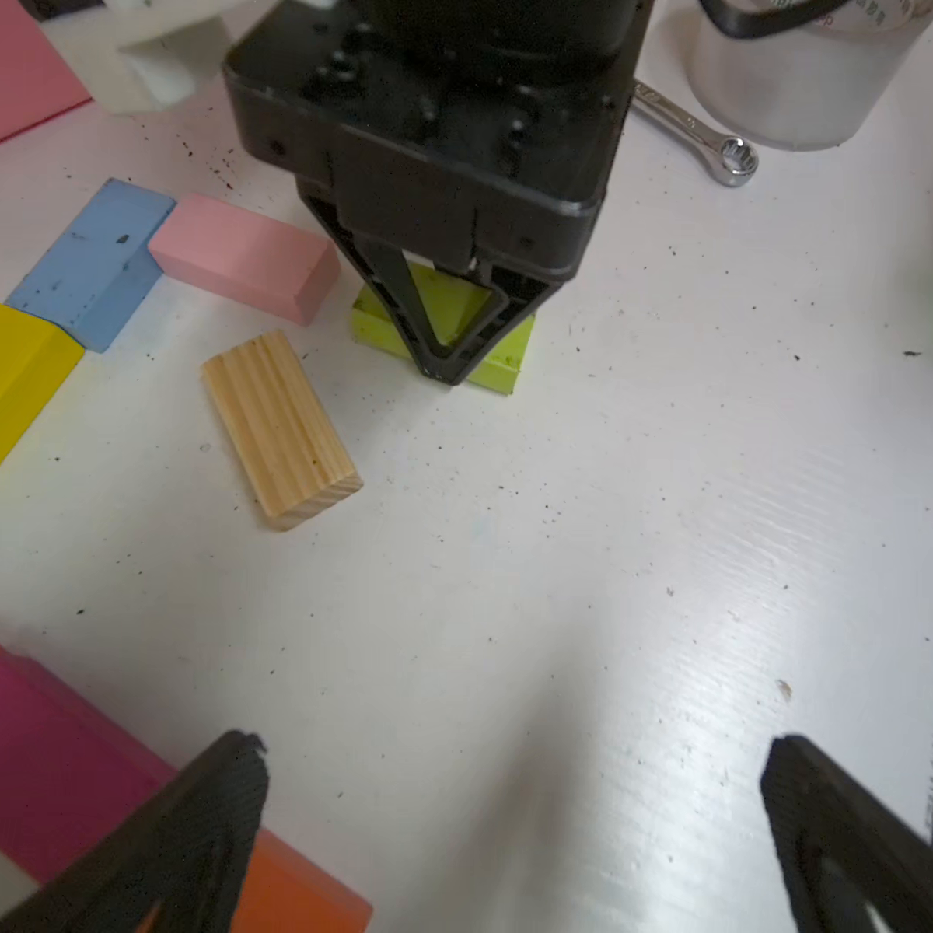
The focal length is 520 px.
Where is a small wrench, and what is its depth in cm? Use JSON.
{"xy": [730, 157], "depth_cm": 23.9}
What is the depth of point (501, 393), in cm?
19.2
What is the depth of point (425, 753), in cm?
14.9
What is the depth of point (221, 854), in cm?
8.3
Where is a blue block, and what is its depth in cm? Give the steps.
Pixel: (92, 277)
Opposite edges: (57, 323), (152, 191)
Apparent span = √((152 − 57)² + (323 − 191)²) = 163 px
True span ≈ 5.8 cm
Depth = focal length × true span / apparent span = 520 × 5.8 / 163 = 18.5 cm
